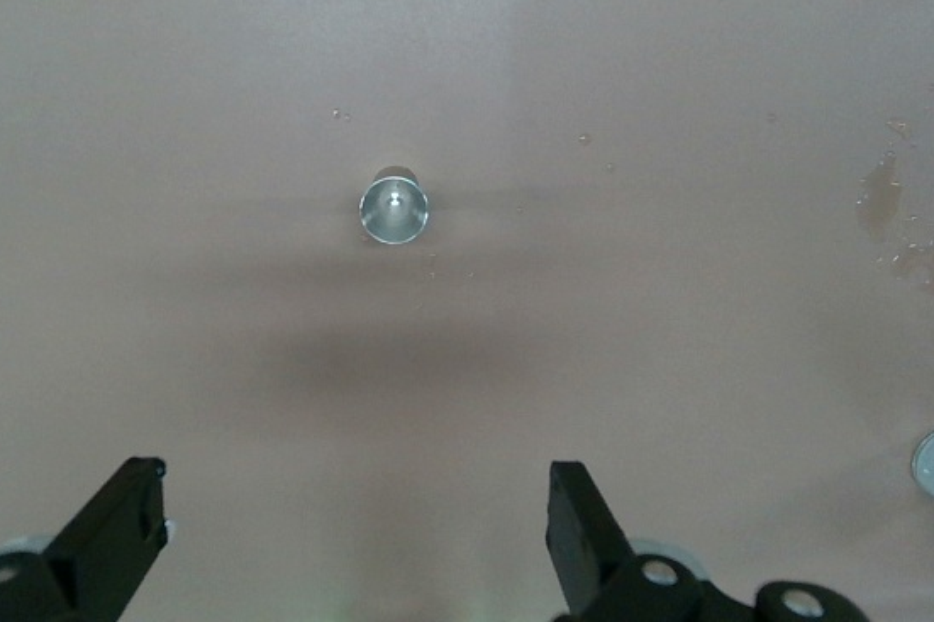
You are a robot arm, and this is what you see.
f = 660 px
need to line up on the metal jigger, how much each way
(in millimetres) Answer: 2 mm right and 38 mm up.
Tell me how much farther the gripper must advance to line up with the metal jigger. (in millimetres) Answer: Roughly 378 mm.
